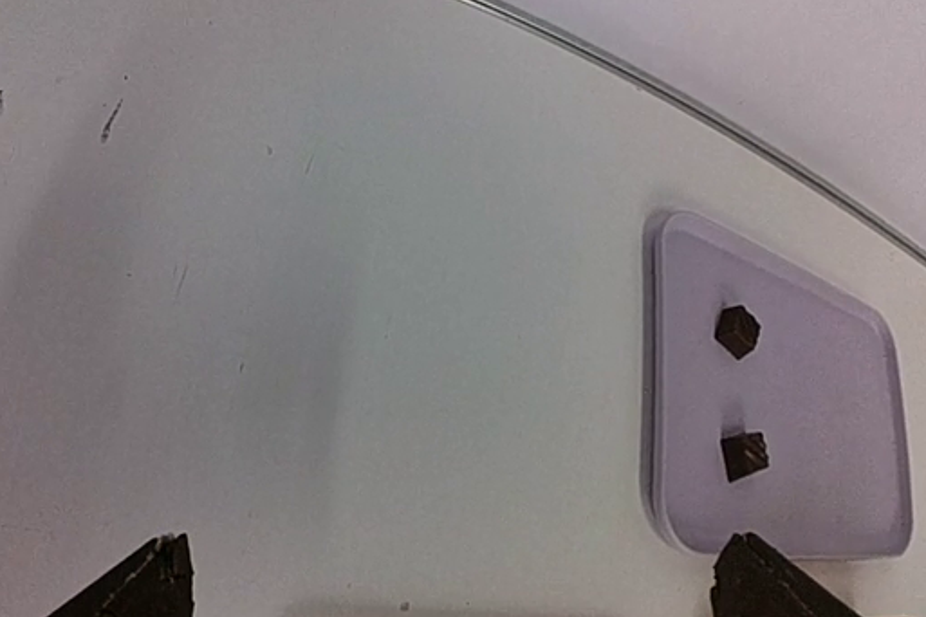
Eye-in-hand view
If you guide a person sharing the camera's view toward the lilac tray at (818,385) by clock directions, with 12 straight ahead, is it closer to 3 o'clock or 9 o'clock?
3 o'clock
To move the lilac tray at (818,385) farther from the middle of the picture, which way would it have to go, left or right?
right
